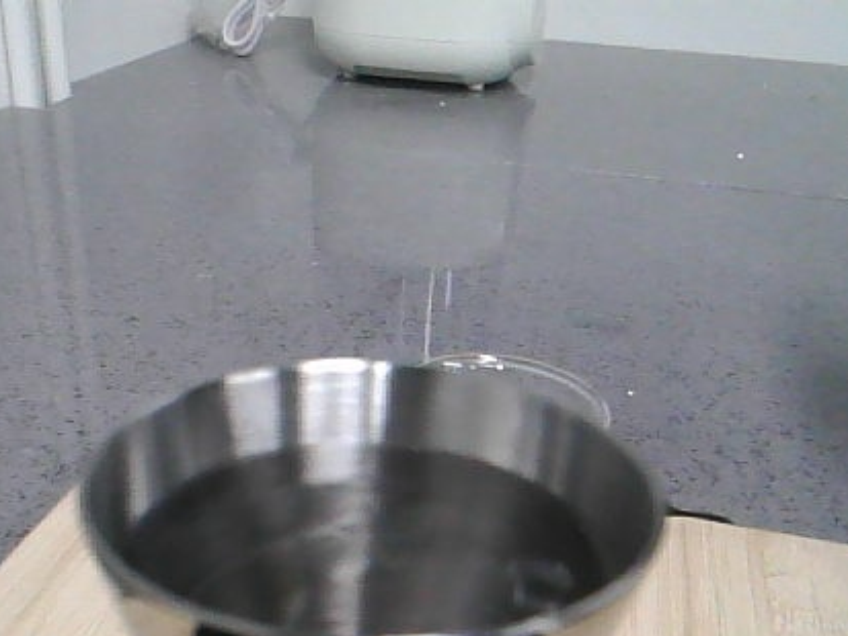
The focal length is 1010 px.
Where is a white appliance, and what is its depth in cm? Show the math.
Position in the image: (430, 37)
Endpoints: (317, 45), (536, 45)
Size in pixels = 536 − 317 = 219 px
Physical size ≈ 20.3 cm
Depth = focal length × physical size ÷ size in pixels = 1010 × 20.3 ÷ 219 = 93.6 cm
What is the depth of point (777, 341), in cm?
46.8
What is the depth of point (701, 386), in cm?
42.3
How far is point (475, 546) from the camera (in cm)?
10.1
